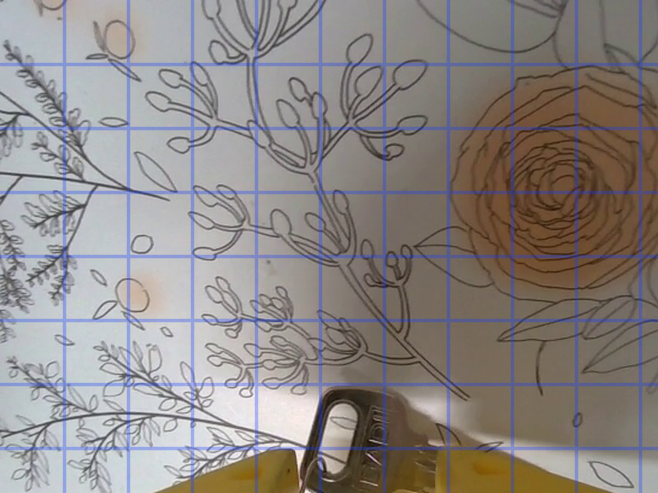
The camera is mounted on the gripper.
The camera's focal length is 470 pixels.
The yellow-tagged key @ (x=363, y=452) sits 1.7 centimeters from the gripper's fingertips.
